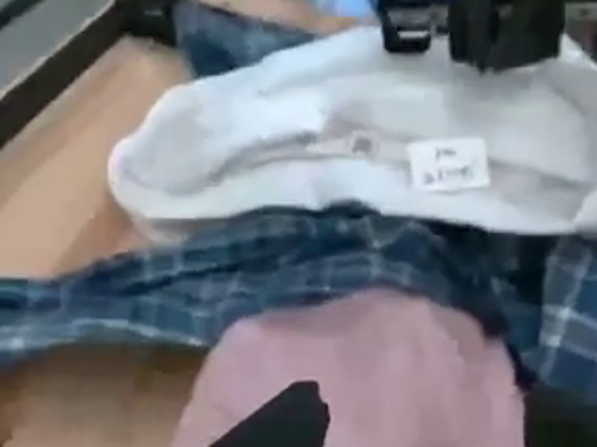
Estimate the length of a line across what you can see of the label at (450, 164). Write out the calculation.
Physical size ≈ 4.8 cm
Edges: (411, 168), (487, 162)
Apparent size = √((487 − 411)² + (168 − 162)²) = 76 px
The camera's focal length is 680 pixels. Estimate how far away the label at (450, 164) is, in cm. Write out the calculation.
Distance from the camera = focal length × physical size ÷ apparent size = 680 × 4.8 ÷ 76 = 42.9 cm
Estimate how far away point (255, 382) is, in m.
0.39
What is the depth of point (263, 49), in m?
0.66
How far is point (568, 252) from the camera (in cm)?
41.1
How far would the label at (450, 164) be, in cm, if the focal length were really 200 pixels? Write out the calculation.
Distance from the camera = focal length × physical size ÷ apparent size = 200 × 4.8 ÷ 76 = 12.6 cm
